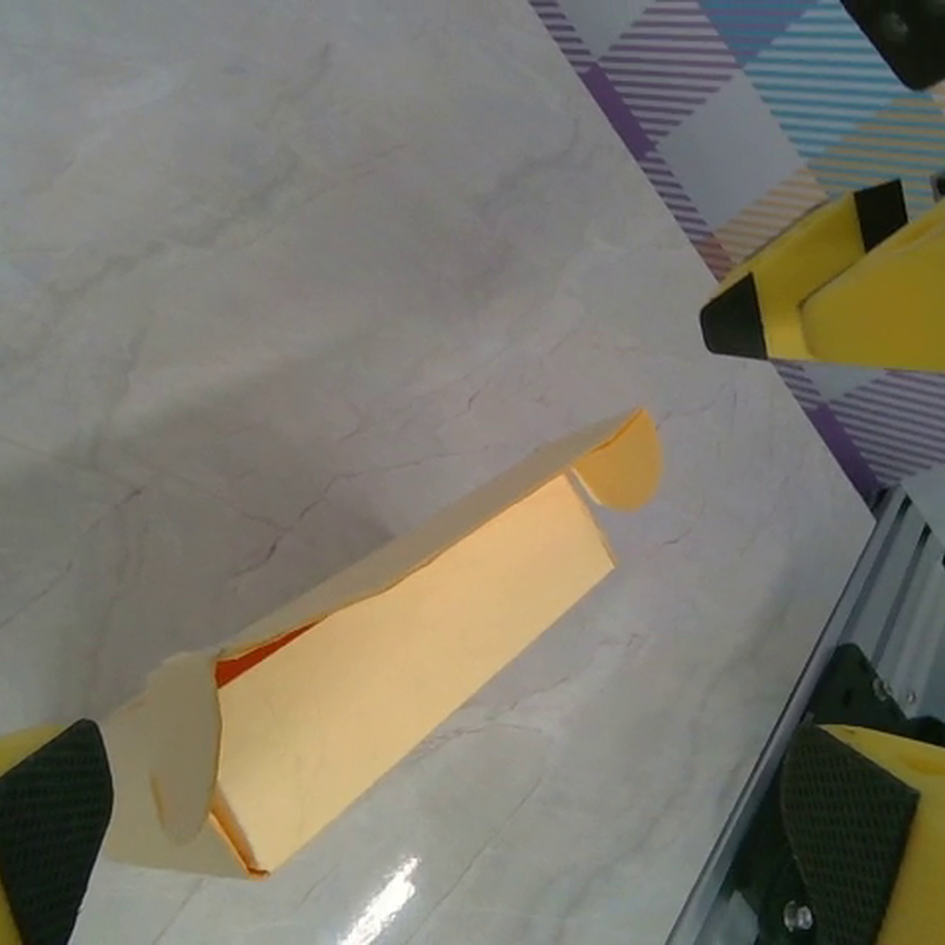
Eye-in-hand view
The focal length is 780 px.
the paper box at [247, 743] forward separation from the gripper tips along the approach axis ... 0.05 m
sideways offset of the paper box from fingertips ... left: 0.04 m
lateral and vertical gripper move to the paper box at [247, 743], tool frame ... left: 0.04 m and down: 0.05 m
